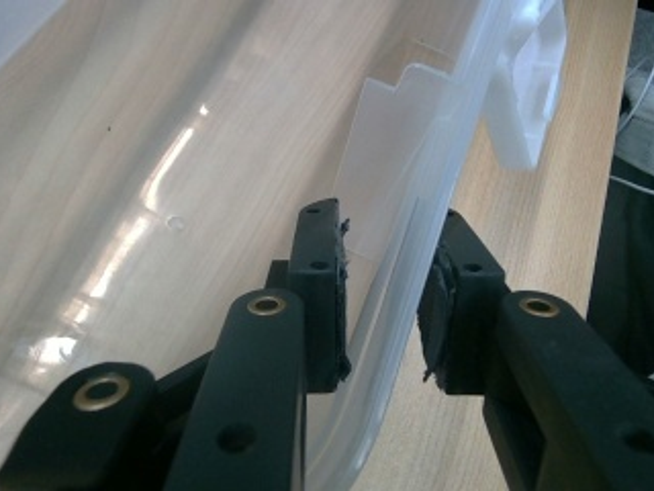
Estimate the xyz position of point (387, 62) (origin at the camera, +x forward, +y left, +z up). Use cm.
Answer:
(22.1, -3.0, 9.2)

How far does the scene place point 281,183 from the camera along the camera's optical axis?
18.8 cm

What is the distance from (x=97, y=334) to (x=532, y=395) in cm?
14.5

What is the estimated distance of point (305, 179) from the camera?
0.190m

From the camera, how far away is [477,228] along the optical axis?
19.2cm

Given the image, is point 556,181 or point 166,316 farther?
point 556,181

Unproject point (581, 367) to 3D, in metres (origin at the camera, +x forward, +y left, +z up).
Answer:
(0.060, -0.035, -0.017)

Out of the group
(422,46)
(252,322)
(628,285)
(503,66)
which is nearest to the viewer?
(252,322)

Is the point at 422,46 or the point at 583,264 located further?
the point at 422,46

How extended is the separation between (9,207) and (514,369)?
18.3 cm

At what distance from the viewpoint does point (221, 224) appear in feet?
0.583

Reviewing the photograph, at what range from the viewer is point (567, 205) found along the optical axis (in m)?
0.203

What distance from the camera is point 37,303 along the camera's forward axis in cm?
15.8

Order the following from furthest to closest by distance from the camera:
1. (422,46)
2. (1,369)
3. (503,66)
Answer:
(422,46), (1,369), (503,66)

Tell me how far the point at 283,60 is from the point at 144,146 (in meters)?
0.077

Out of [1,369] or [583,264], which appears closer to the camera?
[1,369]

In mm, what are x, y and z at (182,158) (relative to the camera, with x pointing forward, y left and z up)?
(186, 60, 36)

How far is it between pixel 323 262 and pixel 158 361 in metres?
0.098

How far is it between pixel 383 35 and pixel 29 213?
180 millimetres

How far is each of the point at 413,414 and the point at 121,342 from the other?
107mm

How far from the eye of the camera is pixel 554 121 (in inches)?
8.73

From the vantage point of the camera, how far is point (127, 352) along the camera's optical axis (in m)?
0.156

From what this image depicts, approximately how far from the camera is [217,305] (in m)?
0.166
